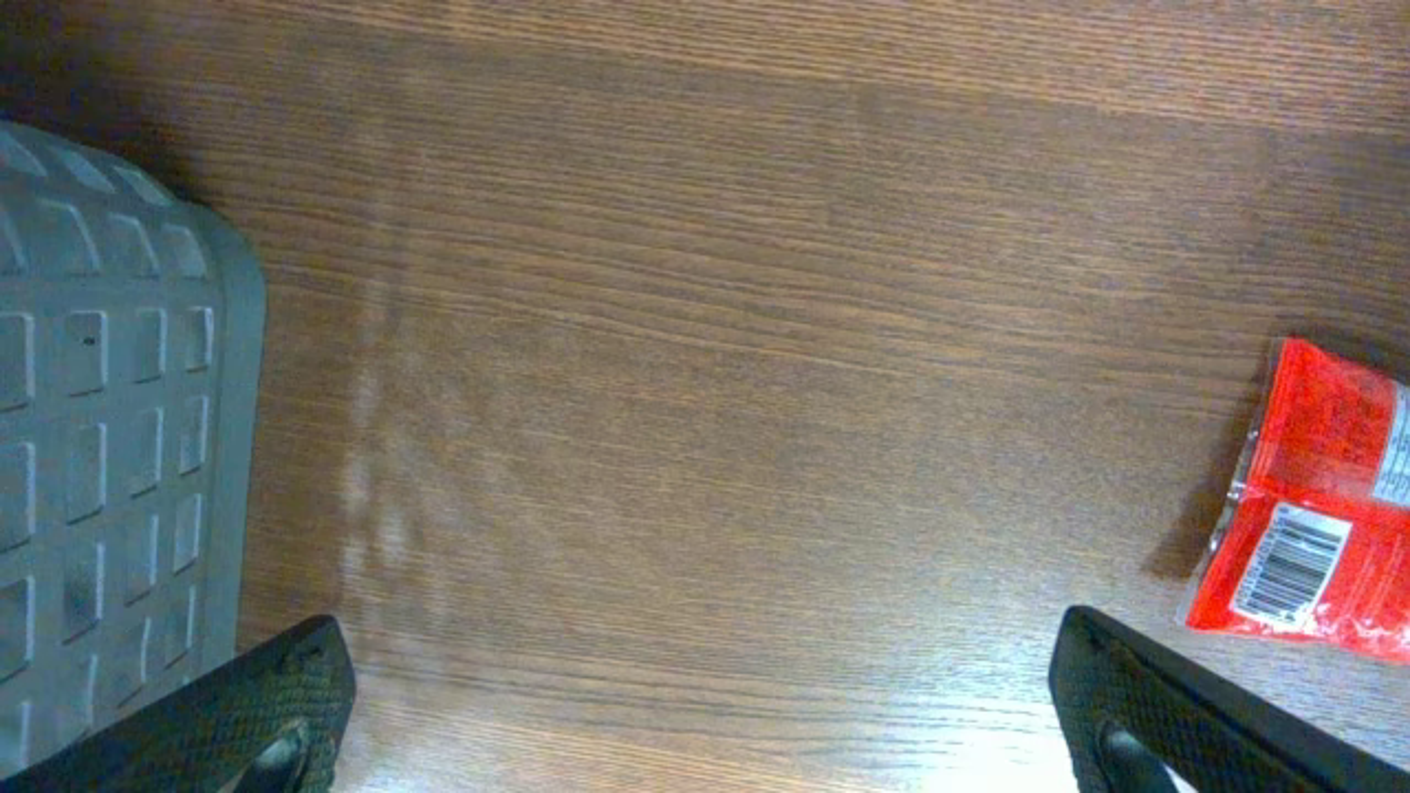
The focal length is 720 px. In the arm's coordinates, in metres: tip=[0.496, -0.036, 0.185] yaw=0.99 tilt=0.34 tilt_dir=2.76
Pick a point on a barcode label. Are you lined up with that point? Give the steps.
Barcode label: at (1292, 560)
Where the gripper would land: (738, 422)
Error right in the picture ~ 0.202 m
Error up in the picture ~ -0.045 m
Picture right, in the arm's axes = (cos(yaw), sin(yaw)) = (cos(0.99), sin(0.99)) = (0.549, 0.836)
Picture up, in the arm's axes = (-sin(yaw), cos(yaw)) = (-0.836, 0.549)
Move = error right * picture right + error up * picture up = 0.202 * (0.549, 0.836) + (-0.045) * (-0.836, 0.549) = (0.149, 0.144) m
Goal = tip + move = (0.496, -0.036) + (0.149, 0.144) = (0.645, 0.108) m
Length of the move = sqrt(0.149**2 + 0.144**2) = 0.207 m
Lined up (within 0.02 m)? 0.207 >= 0.02, so no
